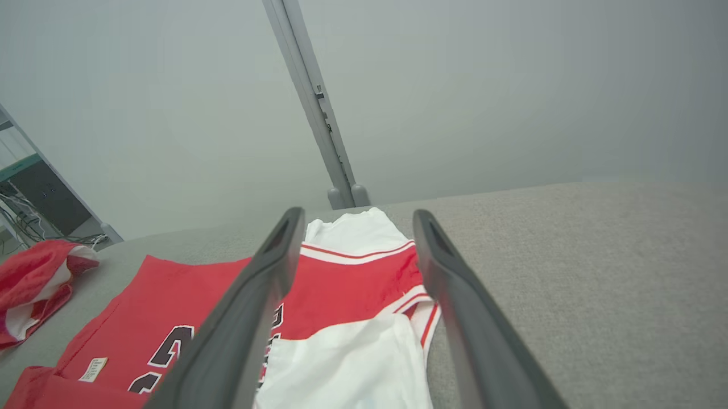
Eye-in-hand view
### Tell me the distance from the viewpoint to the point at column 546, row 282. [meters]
0.239 m

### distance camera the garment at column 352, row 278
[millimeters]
289 mm

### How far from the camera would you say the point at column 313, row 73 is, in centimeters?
60.5 cm

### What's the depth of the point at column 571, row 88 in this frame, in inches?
20.5 in

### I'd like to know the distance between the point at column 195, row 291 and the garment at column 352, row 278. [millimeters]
201 mm

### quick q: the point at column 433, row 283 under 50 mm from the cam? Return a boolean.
False

